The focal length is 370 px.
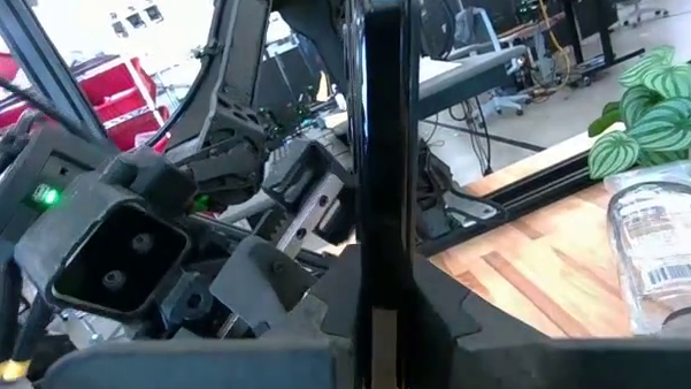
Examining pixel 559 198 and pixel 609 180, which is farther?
pixel 559 198

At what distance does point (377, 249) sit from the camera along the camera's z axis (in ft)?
0.249

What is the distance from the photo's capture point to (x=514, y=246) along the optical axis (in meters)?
0.496

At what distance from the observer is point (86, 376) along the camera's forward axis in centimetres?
3.3

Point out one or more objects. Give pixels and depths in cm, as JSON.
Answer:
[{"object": "thin dark bar", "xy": [381, 140], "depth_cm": 6.9}]

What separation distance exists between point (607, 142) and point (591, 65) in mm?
3564

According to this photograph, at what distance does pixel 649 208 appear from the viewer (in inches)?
12.82

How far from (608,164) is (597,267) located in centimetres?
15.9

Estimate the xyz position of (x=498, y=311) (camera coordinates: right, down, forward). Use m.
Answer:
(0.027, 0.021, 0.065)

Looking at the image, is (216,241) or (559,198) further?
(559,198)

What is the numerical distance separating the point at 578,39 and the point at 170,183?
157.49 inches

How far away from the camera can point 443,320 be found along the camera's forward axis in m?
0.062

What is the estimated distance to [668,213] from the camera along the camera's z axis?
30.5 cm

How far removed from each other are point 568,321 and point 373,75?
1.240 feet

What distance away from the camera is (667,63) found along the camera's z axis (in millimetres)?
459

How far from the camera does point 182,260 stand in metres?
0.173

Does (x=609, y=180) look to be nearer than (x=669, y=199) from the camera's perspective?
No

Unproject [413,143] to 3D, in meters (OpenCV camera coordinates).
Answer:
(0.013, -0.010, 0.069)
